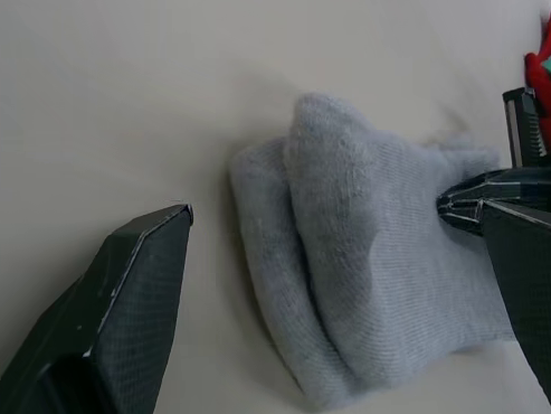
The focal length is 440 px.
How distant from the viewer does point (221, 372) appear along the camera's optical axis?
10.4 cm

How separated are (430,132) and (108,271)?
0.176m

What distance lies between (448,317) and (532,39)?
31.2 centimetres

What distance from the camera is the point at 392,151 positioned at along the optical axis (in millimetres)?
135

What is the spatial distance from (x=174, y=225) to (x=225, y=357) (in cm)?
3.8

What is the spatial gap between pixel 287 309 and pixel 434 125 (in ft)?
0.460

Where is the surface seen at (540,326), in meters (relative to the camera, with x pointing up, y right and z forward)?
(-0.021, 0.047, 0.076)

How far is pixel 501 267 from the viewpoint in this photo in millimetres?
89

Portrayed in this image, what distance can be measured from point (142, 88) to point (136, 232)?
0.043 m

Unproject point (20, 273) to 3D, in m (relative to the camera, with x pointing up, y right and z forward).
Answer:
(-0.012, -0.047, 0.081)

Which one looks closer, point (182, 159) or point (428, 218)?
point (182, 159)

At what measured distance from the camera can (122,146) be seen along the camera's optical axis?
0.098 meters

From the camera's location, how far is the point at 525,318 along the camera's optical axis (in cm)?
8.0

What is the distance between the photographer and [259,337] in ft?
0.371

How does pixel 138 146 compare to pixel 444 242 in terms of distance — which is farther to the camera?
pixel 444 242

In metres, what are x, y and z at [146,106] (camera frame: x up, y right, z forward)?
(0.024, -0.031, 0.103)

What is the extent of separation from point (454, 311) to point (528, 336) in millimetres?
75

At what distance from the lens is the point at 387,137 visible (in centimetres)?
13.2

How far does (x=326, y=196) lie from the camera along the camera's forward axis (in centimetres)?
9.9

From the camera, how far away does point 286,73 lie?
0.452 feet
